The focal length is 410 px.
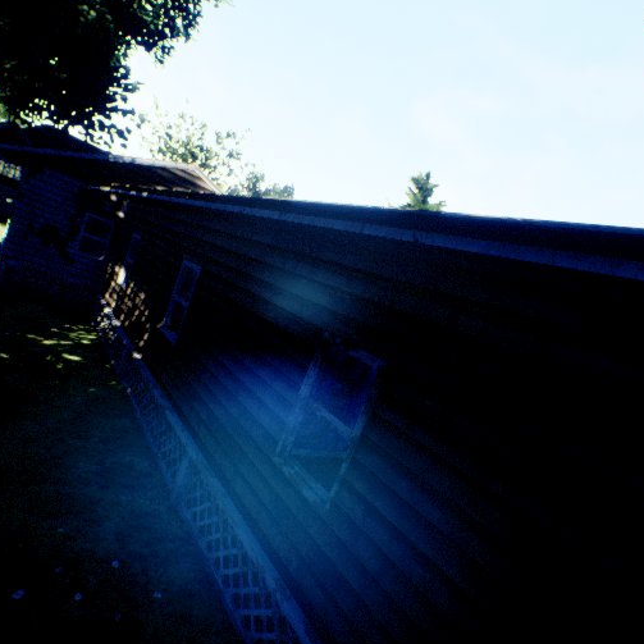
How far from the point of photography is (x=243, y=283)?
20.3 ft

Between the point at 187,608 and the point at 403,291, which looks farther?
the point at 187,608

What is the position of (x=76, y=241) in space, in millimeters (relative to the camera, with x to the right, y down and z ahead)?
(-9060, -2972, 14685)

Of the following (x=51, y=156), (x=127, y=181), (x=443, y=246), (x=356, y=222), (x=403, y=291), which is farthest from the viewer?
(x=127, y=181)

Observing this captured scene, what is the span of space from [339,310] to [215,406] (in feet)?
8.87

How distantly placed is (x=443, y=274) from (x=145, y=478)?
583 centimetres

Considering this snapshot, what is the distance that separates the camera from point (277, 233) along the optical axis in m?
5.80

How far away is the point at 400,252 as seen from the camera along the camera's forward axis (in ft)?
11.8

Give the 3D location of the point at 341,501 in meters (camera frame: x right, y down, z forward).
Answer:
(0.18, 1.67, 3.75)

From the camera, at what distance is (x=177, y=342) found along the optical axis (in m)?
7.63

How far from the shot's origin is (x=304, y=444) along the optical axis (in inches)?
295

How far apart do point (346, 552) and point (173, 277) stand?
682 centimetres

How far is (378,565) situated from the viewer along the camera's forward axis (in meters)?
3.29

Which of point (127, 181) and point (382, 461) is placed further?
point (127, 181)

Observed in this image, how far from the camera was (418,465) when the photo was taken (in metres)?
3.27

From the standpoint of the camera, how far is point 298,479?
4252 millimetres

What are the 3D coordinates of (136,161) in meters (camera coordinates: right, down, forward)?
(-6.73, -5.78, 14.72)

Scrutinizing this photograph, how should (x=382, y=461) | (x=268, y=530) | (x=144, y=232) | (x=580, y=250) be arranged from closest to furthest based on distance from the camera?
(x=580, y=250)
(x=382, y=461)
(x=268, y=530)
(x=144, y=232)

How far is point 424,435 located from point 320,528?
1.46 m

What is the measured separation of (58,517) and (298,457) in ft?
12.5

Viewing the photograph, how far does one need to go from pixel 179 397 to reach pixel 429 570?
518 centimetres

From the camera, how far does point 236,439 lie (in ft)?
17.4

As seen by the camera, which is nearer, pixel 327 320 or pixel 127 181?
pixel 327 320
